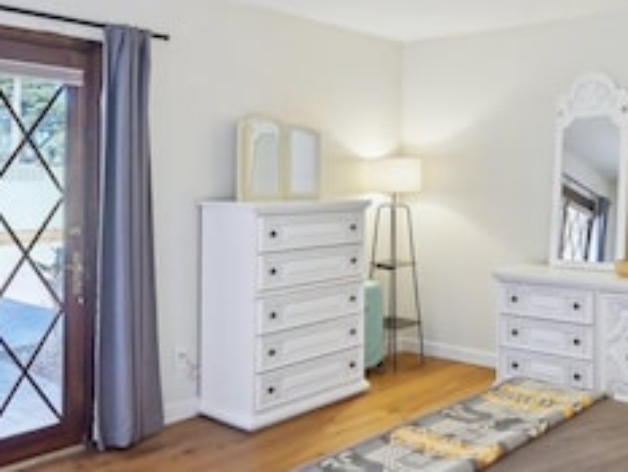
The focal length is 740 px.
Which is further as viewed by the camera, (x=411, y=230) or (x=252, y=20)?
(x=411, y=230)

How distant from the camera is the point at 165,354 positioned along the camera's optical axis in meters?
4.21

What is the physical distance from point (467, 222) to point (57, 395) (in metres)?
2.92

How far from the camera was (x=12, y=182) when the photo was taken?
3654 millimetres

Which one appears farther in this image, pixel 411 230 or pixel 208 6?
pixel 411 230

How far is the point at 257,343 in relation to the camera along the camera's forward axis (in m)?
4.04

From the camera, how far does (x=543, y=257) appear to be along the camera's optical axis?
493 centimetres

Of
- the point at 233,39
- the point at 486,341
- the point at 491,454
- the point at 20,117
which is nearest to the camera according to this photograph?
the point at 491,454

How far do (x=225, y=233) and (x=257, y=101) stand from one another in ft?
3.03

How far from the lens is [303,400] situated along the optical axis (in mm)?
4304

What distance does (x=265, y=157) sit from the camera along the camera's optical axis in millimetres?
4459

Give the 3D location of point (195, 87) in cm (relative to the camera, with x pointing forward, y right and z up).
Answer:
(423, -65, 85)

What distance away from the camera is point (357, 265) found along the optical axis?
15.1 feet

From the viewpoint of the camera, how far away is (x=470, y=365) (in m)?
5.30

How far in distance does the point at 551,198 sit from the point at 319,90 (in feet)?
5.63

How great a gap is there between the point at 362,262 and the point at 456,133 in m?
1.37

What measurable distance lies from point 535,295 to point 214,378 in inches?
75.8

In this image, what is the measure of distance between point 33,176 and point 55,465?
1372 mm

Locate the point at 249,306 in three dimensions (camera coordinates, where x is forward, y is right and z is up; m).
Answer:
(4.05, -0.33, -0.36)

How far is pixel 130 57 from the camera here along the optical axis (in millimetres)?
3766

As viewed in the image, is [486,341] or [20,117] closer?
[20,117]

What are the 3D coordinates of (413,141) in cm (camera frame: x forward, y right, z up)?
(560, 78, 74)

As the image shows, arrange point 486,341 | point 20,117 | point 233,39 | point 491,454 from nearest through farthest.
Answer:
point 491,454, point 20,117, point 233,39, point 486,341
